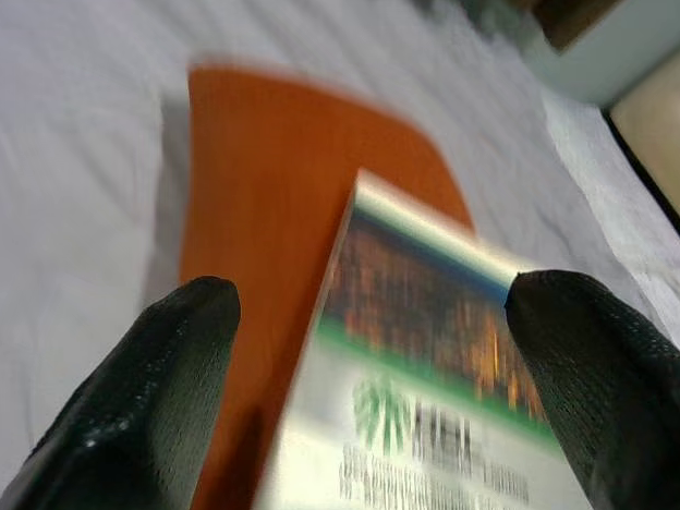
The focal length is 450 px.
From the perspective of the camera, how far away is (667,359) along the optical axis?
0.206 ft

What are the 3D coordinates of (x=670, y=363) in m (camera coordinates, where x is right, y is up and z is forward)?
(0.048, -0.016, 0.062)

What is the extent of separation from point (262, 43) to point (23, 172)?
261 millimetres

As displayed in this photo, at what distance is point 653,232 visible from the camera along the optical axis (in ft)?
2.771

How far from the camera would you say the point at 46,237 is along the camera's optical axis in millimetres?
239

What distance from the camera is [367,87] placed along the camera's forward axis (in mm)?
496

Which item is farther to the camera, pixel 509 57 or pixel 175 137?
pixel 509 57

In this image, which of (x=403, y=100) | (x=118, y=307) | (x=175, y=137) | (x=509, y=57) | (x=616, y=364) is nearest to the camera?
(x=616, y=364)

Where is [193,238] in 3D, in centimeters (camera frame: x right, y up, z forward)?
(-7.7, 0.9, 23.3)

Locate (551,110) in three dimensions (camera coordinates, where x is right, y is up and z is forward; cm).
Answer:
(41.6, 28.4, 85.5)

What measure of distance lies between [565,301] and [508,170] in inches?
21.77

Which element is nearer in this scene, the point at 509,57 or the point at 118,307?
the point at 118,307

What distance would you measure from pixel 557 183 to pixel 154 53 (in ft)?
1.877

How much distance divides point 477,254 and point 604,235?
1.681 feet

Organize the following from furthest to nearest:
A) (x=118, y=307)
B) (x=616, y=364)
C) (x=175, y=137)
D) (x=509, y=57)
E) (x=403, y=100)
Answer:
(x=509, y=57)
(x=403, y=100)
(x=175, y=137)
(x=118, y=307)
(x=616, y=364)

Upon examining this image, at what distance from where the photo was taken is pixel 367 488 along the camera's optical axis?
0.161m

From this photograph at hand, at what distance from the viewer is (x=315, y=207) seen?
0.825 ft

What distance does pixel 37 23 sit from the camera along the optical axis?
299mm

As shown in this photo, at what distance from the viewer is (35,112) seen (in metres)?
0.270

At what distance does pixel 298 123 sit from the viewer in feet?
0.949

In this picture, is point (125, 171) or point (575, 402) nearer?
point (575, 402)

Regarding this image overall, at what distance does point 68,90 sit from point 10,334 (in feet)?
0.549

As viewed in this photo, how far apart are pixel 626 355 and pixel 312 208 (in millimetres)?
198
